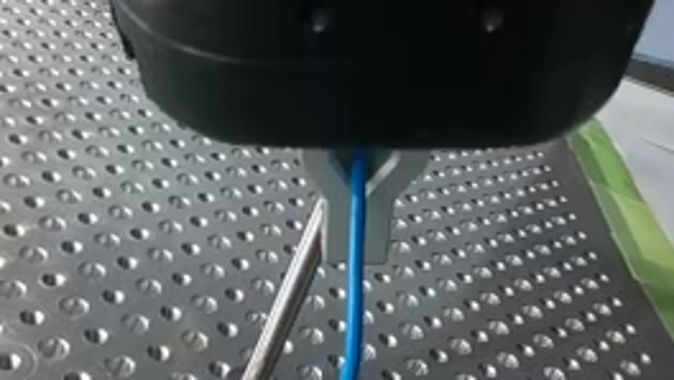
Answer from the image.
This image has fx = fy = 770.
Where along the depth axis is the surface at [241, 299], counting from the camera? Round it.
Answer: 28 cm
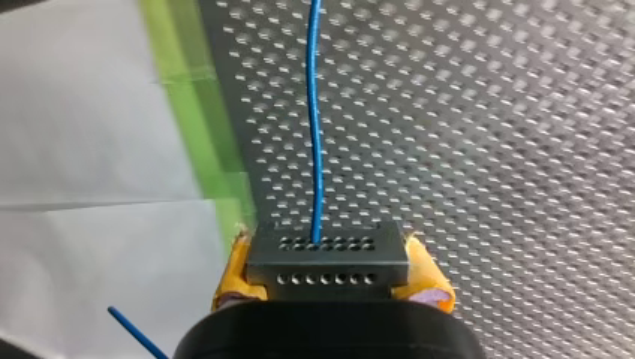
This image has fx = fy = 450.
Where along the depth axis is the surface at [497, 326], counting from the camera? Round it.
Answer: 49 cm
